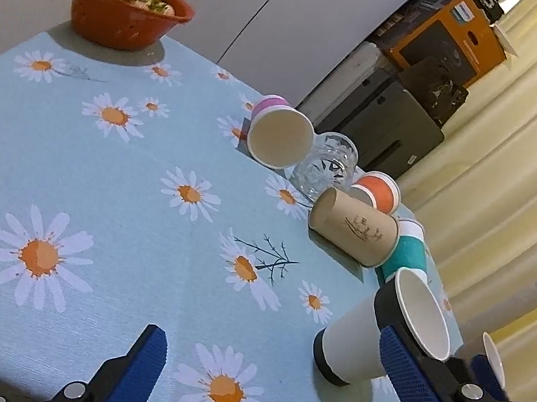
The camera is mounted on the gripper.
I need the width of the tan cup near (367, 233).
(A) 5.6 cm
(B) 3.7 cm
Answer:
(A)
How much distance separates the camera from the tan cup near (367, 233)?
(A) 72.7 cm
(B) 32.1 cm
(C) 21.3 cm
(D) 48.3 cm
Answer:
(B)
